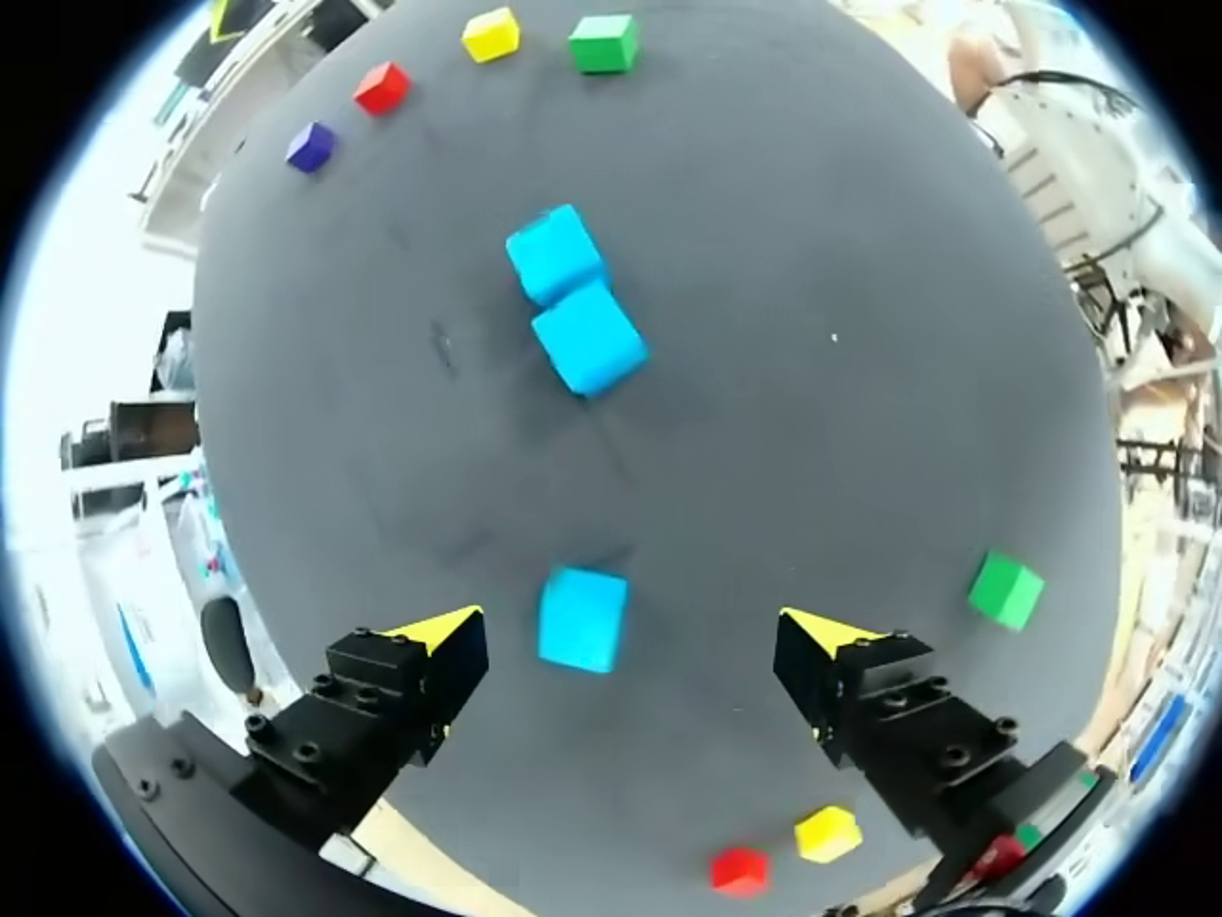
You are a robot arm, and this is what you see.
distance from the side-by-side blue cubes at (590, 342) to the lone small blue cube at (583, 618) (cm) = 10.4
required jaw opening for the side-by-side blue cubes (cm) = 3.1
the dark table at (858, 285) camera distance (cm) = 14.8
